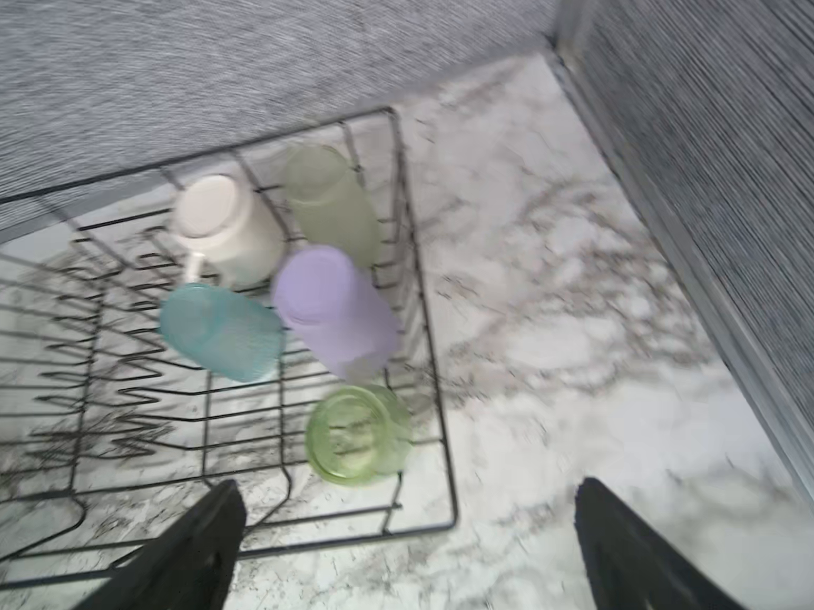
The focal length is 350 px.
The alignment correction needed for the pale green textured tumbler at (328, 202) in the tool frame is 6.1cm left and 2.4cm up.
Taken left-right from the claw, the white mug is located 16.3cm left.
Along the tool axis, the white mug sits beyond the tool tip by 26.3cm.
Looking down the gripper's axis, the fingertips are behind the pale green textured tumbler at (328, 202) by 23.3cm.
